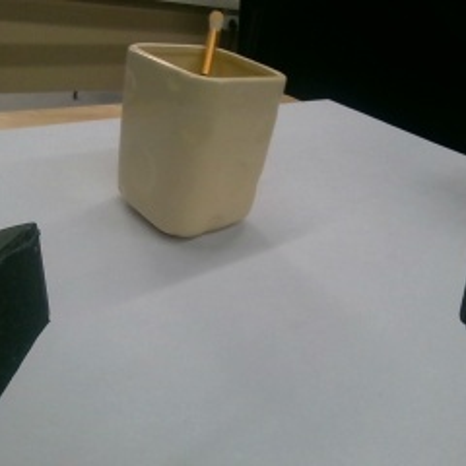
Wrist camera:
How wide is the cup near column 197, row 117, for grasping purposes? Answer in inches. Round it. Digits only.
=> 4
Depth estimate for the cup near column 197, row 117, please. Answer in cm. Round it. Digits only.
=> 24
